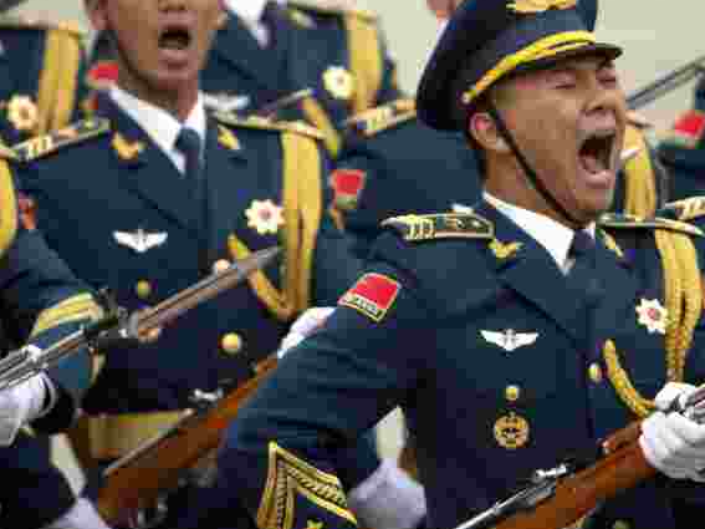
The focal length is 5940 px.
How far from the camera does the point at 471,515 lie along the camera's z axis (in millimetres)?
13594

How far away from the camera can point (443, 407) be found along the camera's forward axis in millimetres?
13578

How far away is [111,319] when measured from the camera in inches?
577

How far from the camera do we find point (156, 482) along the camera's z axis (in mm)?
16159

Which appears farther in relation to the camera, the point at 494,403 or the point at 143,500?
the point at 143,500

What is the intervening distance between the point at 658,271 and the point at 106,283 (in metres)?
2.79

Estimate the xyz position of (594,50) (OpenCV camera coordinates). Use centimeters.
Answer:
(56, -50, 1377)

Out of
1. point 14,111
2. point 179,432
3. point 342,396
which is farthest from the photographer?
point 14,111

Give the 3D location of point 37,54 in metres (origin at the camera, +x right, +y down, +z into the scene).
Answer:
(-1.06, -0.71, 20.00)

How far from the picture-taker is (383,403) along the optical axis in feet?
44.2

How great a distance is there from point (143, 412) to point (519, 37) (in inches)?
116

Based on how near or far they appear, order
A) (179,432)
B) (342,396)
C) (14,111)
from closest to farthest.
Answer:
1. (342,396)
2. (179,432)
3. (14,111)

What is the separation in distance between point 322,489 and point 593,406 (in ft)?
2.29

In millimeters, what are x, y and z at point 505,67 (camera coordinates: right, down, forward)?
(355, -456, 13803)

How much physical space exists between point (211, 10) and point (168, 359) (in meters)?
1.24

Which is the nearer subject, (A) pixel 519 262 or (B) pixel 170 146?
(A) pixel 519 262

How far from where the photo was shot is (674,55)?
34.4 m

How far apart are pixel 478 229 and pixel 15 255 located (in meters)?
1.97

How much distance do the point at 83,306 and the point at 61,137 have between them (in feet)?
5.99

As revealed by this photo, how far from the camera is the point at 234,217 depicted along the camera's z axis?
54.8ft

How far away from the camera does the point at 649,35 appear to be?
35179 mm

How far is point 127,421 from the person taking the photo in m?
16.5

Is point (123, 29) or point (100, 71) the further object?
point (100, 71)
